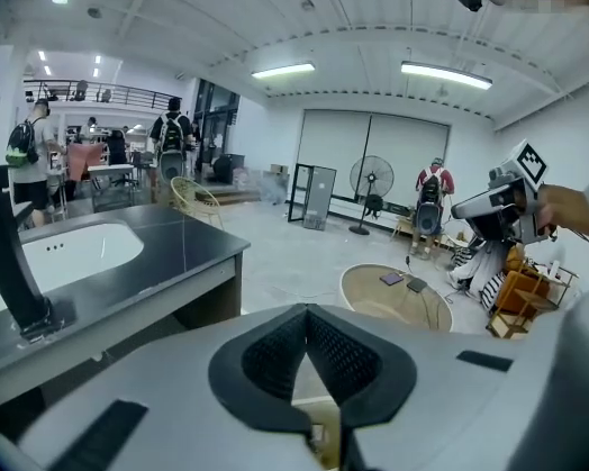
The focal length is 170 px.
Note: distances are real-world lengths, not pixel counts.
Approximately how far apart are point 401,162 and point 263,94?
3.986m

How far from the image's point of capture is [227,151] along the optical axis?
560.0 cm

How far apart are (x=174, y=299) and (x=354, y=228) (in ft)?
10.809

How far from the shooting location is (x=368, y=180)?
9.297 feet

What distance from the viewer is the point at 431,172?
1.949 meters

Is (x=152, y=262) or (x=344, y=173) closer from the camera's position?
(x=152, y=262)

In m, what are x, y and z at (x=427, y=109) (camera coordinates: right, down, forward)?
(2.740, -2.545, 2.347)

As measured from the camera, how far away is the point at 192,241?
0.373m

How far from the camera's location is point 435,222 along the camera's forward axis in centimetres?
201.4

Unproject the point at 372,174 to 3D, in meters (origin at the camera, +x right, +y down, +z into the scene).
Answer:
(1.414, -1.087, 2.760)

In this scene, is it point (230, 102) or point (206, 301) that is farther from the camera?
point (230, 102)

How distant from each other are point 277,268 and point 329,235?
4.415ft

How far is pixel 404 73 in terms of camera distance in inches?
67.56

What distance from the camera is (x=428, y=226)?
6.903ft

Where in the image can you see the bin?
[320, 426]

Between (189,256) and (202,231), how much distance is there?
0.134m

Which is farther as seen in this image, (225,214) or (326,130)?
(326,130)

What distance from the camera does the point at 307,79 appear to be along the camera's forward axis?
8.832 ft
